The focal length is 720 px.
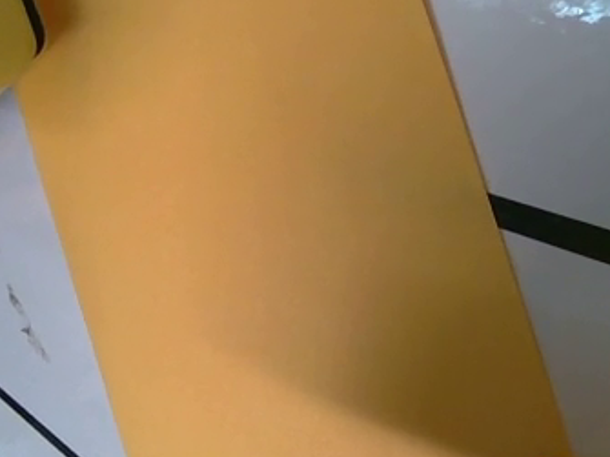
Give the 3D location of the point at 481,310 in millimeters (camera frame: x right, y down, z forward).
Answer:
(24, 11, 95)

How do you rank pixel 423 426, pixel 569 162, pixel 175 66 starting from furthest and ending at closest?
pixel 175 66 → pixel 423 426 → pixel 569 162

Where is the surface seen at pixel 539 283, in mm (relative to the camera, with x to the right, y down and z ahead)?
(29, 7, 88)

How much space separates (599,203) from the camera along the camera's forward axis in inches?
3.17

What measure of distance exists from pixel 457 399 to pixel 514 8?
2.09 inches

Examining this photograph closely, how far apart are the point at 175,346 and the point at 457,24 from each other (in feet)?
0.290

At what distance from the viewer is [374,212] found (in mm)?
104

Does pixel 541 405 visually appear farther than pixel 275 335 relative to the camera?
No

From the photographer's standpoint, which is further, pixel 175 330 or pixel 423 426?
pixel 175 330

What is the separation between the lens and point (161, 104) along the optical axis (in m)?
0.133

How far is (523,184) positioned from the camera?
87 mm

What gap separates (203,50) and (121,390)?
0.274 ft

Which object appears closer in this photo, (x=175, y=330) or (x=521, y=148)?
(x=521, y=148)

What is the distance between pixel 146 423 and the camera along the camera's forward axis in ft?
0.528

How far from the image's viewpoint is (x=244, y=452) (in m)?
0.138

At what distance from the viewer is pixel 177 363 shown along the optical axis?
0.483ft

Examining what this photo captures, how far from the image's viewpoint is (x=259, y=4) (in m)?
0.110

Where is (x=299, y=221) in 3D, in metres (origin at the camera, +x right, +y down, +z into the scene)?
(-0.001, -0.001, 0.115)

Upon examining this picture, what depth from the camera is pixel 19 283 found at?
0.625 ft

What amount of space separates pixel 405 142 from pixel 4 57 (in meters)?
0.066

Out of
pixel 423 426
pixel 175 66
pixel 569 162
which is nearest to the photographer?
pixel 569 162

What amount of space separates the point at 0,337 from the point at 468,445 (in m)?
0.152
